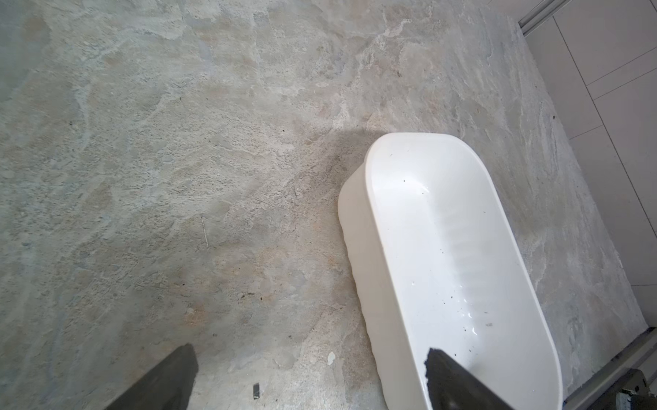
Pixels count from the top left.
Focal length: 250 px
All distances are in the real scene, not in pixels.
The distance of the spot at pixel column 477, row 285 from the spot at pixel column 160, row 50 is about 37.8 cm.
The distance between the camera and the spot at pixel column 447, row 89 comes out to 42.0 cm.
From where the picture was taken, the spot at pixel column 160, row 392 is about 6.6 cm away.
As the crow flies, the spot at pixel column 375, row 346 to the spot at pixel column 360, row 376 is 2.8 cm.
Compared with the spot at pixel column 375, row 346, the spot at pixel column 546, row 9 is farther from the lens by 52.0 cm.
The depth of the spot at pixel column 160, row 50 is 20.2 cm.
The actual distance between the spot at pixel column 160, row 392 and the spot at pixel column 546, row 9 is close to 110.3 cm.
